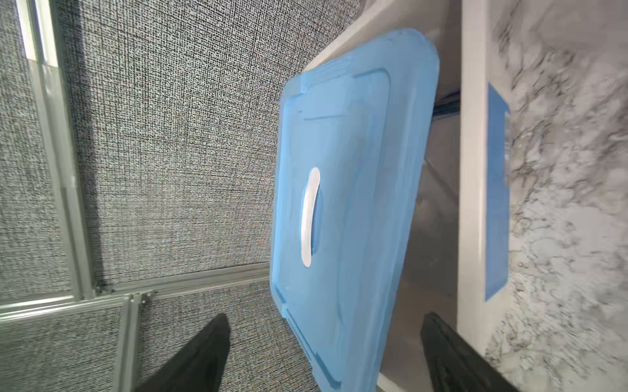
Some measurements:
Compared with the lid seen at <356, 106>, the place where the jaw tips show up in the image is lower.
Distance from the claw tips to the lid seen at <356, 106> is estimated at 17.1 centimetres.
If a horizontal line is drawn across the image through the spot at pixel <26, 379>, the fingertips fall above it.
